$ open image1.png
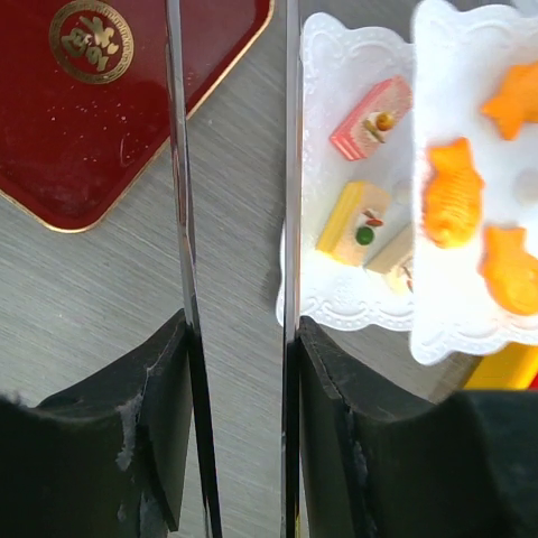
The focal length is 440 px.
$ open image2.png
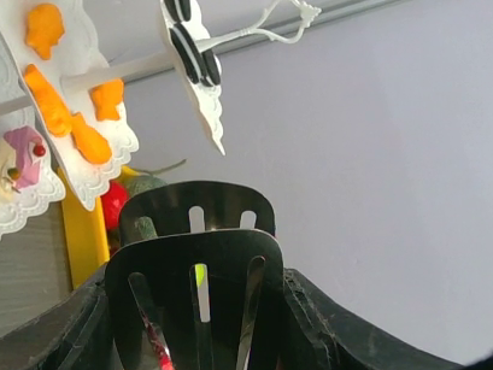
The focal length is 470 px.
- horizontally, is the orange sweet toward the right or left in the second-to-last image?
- right
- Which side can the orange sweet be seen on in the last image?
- left
